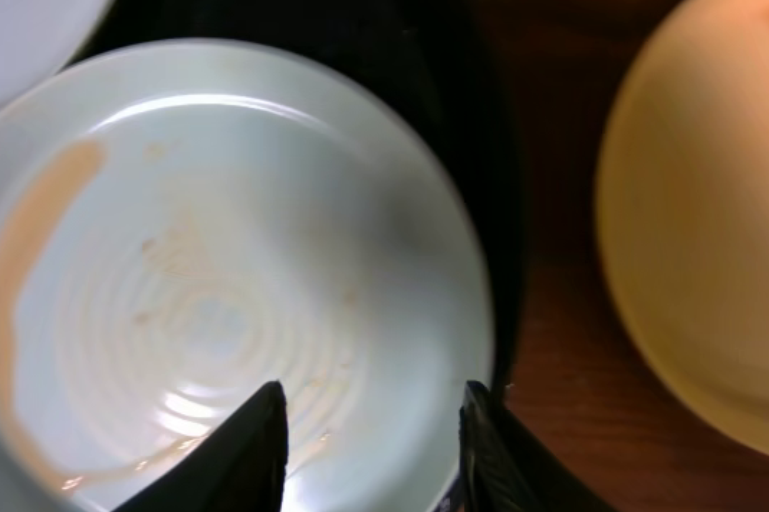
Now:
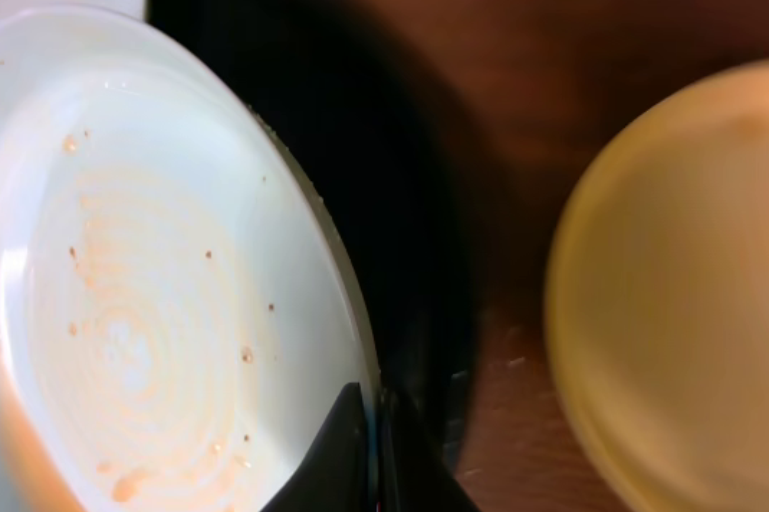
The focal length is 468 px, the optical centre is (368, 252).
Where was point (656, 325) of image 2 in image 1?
[682, 226]
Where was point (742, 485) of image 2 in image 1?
[757, 373]
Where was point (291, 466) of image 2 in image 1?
[374, 392]
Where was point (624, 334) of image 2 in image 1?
[653, 237]
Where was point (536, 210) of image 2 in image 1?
[561, 111]
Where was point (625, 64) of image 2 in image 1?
out of view
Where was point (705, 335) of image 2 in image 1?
[726, 234]
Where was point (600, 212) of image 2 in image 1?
[630, 109]
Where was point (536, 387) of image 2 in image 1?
[566, 298]
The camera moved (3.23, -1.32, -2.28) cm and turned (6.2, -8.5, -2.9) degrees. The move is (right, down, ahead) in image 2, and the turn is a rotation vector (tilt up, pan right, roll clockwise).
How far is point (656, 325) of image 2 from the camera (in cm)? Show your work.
Match in image 1: (682, 226)
Lens distortion: small
Corrected for the turn = (682, 226) rotated by (-6.2, 8.5, 2.9) degrees = (795, 297)
Shift in x = 795 - 656 = 139 px
Pixels from centre = 795 - 368 = 427 px
Depth = (focal length * move right - pixels from centre * move ahead) / shift = (468 * 3.23 - 427 * (-2.28)) / 139 = (1511.64 - (-973.56)) / 139 = 2485.2 / 139 = 17.9 cm
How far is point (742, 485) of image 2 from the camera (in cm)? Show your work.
Match in image 1: (757, 373)
Lens distortion: small
Corrected for the turn = (757, 373) rotated by (-6.2, 8.5, 2.9) degrees = (903, 479)
Shift in x = 903 - 742 = 161 px
Pixels from centre = 903 - 368 = 535 px
Depth = (focal length * move right - pixels from centre * move ahead) / shift = (468 * 3.23 - 535 * (-2.28)) / 161 = (1511.64 - (-1219.8)) / 161 = 2731.44 / 161 = 17.0 cm
